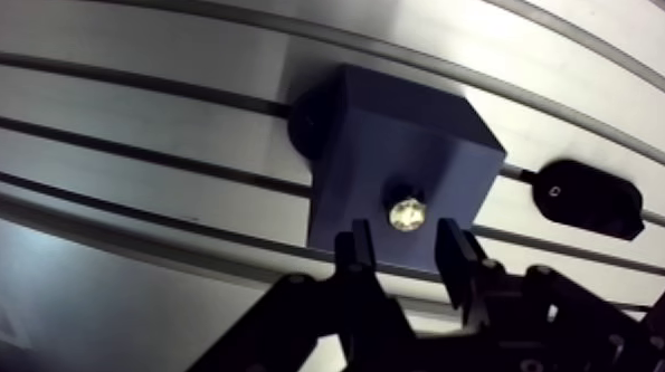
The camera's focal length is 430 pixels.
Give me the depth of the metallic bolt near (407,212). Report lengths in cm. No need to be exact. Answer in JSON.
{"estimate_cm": 18}
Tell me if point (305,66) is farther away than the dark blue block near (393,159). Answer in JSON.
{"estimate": true}
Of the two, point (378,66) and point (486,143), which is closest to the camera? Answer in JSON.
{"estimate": "point (486,143)"}
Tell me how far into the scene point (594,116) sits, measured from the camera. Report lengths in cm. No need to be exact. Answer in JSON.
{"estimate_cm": 24}
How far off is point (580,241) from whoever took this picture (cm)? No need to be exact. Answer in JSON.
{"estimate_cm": 30}
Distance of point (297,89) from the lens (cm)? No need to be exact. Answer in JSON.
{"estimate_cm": 24}
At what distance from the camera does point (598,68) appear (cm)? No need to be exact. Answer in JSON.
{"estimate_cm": 22}
